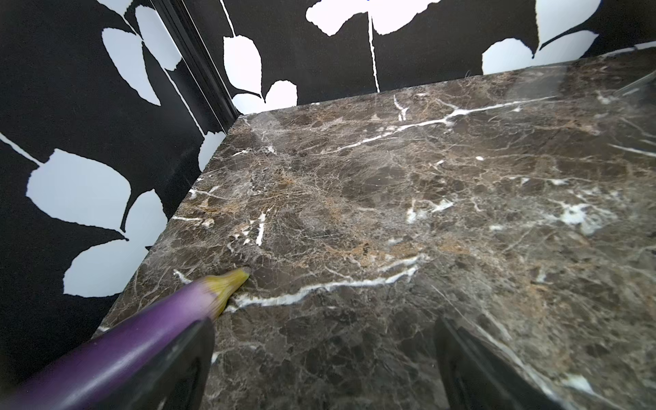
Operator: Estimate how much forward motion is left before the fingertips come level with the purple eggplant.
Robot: 2.0 centimetres
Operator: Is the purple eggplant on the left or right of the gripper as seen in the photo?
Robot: left
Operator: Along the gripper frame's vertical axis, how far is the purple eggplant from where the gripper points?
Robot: down 7.0 centimetres
